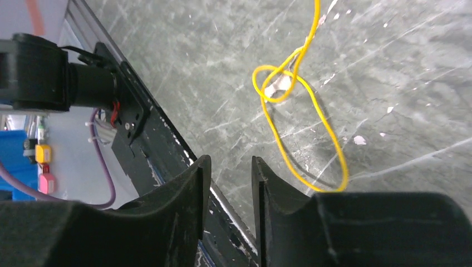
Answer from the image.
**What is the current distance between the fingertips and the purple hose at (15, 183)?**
roughly 25.1 centimeters

